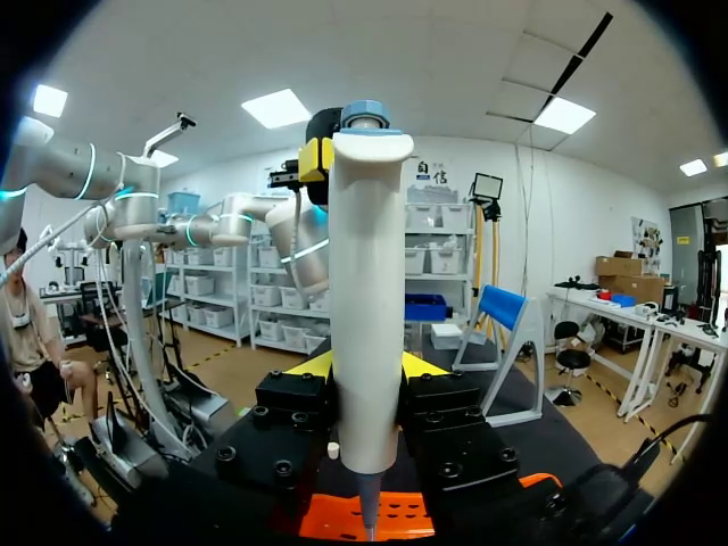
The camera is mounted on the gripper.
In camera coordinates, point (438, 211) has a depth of 2.21m.
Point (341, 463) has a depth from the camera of 0.29m.
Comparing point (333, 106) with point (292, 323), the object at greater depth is point (292, 323).
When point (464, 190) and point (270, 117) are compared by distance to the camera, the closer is point (270, 117).
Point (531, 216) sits 2.43m from the camera.
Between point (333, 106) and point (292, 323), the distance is 2.40m.
